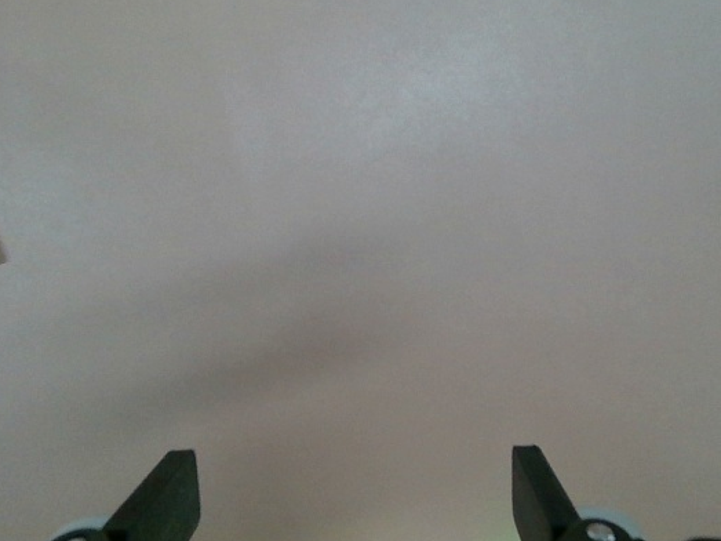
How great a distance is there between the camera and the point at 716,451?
0.68 metres

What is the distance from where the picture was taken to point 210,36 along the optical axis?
22.87 inches

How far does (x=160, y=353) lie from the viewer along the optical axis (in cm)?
65.3

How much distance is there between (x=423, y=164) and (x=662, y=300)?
343mm

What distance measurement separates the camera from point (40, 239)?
24.61 inches

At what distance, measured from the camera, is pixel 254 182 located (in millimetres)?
613

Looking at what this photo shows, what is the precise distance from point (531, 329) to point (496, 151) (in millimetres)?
221

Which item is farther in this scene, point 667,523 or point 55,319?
point 667,523

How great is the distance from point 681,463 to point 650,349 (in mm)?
170

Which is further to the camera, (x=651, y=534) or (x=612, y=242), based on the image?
(x=651, y=534)

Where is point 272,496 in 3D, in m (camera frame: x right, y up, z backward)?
(-0.111, -0.288, -0.692)

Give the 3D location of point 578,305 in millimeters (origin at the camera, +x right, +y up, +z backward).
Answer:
(269, -43, -642)

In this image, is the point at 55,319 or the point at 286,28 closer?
the point at 286,28

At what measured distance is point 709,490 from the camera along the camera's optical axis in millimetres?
693

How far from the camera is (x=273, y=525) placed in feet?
2.30

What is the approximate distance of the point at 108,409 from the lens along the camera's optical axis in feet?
2.19

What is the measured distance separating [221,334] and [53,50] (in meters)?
0.36

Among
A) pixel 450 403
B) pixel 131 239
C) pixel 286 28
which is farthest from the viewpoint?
pixel 450 403

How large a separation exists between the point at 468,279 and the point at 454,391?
0.470ft

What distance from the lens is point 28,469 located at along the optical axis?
0.68 meters

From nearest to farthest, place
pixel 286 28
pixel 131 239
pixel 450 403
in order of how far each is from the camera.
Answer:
pixel 286 28 < pixel 131 239 < pixel 450 403

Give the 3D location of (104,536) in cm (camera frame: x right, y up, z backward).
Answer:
(-5.1, -5.3, -10.9)

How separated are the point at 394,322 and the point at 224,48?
14.31 inches
